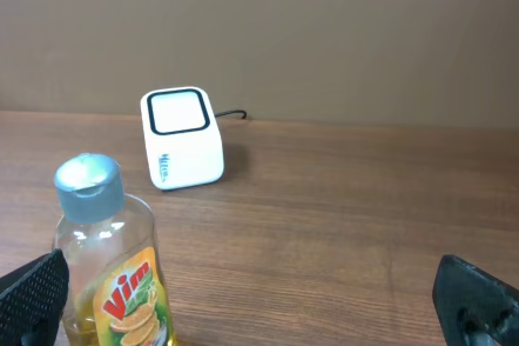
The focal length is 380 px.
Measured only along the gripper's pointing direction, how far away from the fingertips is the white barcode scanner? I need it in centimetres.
35.2 centimetres
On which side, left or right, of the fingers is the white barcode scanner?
Left
